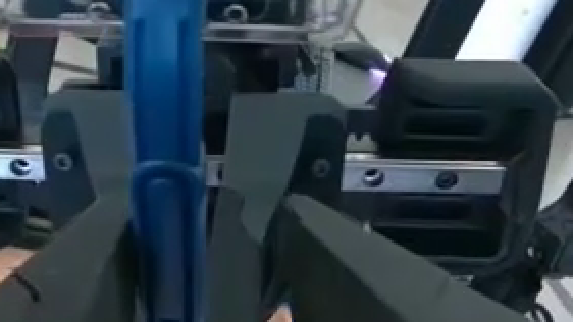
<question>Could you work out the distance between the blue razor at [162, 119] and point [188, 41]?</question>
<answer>Estimated: 0.4 inches.</answer>
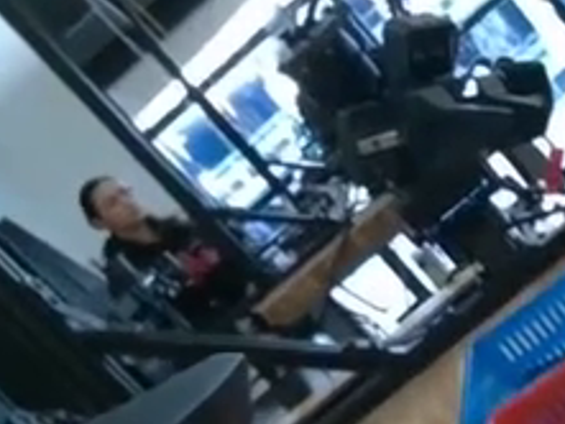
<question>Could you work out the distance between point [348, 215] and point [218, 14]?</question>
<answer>Estimated: 121.7 inches.</answer>
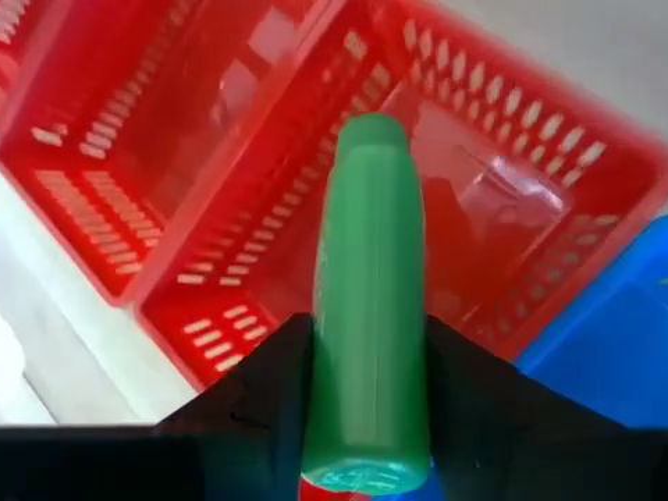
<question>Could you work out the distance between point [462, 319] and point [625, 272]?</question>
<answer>Estimated: 2.8 inches.</answer>
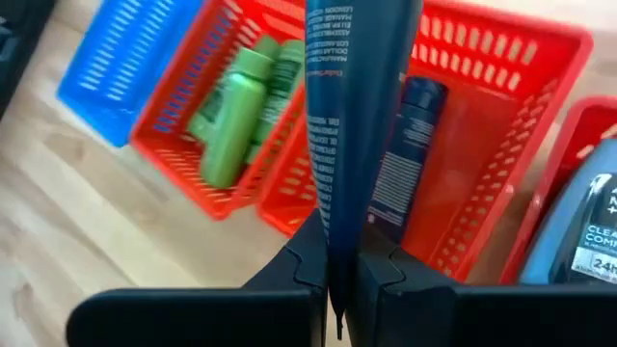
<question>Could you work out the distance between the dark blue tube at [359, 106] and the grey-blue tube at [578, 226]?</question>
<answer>Estimated: 4.0 inches.</answer>
